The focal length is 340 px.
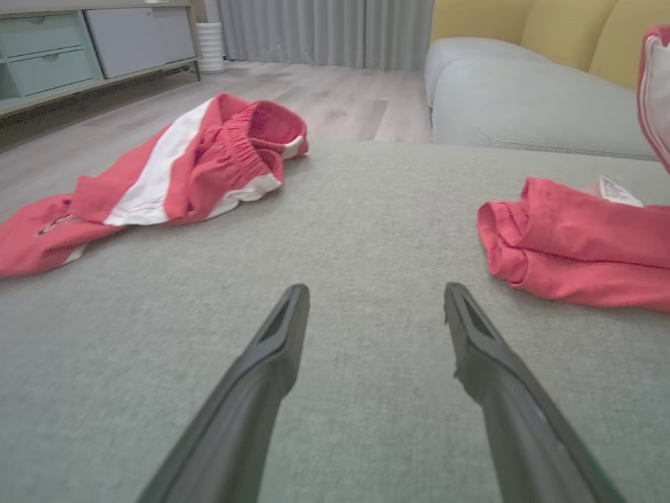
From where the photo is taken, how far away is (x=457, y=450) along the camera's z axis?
13.1cm

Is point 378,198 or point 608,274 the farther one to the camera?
point 378,198

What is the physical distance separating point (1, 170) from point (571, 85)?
6.217 ft

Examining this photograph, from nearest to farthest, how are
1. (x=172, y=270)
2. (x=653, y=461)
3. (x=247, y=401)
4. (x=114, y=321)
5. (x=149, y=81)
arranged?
(x=247, y=401) → (x=653, y=461) → (x=114, y=321) → (x=172, y=270) → (x=149, y=81)

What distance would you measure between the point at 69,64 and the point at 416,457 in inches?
88.44

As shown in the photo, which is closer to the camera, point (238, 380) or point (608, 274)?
point (238, 380)

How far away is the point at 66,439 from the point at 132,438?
0.096ft

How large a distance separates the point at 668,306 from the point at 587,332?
5.1 centimetres

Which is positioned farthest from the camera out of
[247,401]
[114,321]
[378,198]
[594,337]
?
[378,198]

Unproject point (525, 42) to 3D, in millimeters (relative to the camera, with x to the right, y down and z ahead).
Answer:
(1233, -1363, 2115)

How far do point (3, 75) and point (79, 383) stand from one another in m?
1.961

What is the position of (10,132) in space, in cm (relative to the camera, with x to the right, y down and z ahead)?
(-151.7, -55.7, 172.0)

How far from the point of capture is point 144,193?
26.8 cm

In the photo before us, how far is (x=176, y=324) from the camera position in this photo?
19.1 cm

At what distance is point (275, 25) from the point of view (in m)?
3.342

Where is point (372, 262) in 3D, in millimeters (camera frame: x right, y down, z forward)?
(24, 7, 217)

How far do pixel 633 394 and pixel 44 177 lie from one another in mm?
1650

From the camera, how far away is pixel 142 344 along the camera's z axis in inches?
7.23

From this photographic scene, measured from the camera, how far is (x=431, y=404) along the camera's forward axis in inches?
5.73

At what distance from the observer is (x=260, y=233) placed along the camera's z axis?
0.249m

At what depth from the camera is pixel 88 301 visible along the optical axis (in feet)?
0.691

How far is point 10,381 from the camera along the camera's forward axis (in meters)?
0.174

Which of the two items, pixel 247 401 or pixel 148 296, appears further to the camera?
pixel 148 296
